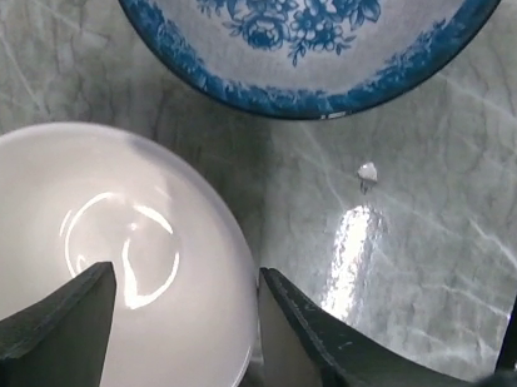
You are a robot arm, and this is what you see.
<question>Side offset from my fingertips to the white bowl seen at 51,199?</question>
<answer>2.3 in left, roughly.</answer>
<question>How far should I advance the hand so its fingertips are level with the white bowl seen at 51,199?</question>
<answer>It's 2.1 in.</answer>
<question>Along the tool's pointing axis, how far past the tip is the blue-and-white floral bowl seen at 291,15?</question>
<answer>Still 3.7 in.</answer>
<question>lateral delta fingertips to the blue-and-white floral bowl seen at 291,15</question>
<answer>Looks like 1.4 in right.</answer>
